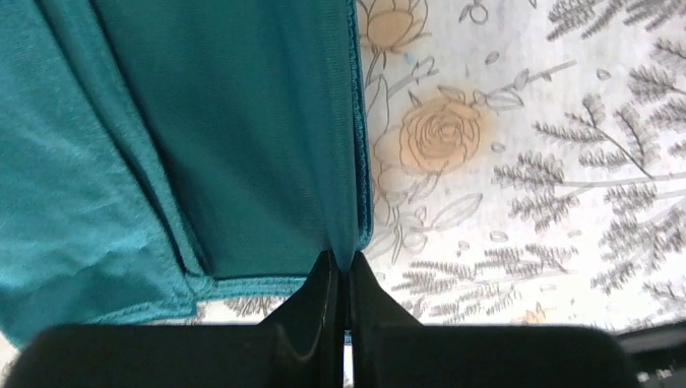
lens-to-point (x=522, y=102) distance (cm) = 13.6
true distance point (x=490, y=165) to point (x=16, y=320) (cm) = 18.7
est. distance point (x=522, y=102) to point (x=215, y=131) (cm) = 9.7
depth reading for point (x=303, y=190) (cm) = 14.8
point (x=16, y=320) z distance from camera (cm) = 16.9
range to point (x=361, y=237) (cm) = 15.7
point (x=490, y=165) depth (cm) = 14.7
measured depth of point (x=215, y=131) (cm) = 13.9
